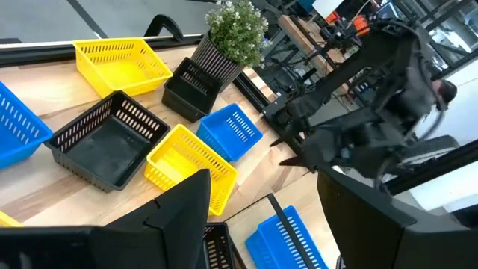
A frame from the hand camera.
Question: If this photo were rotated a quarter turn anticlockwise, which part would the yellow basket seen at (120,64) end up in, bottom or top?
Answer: bottom

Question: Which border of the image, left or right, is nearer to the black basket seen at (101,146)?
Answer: left

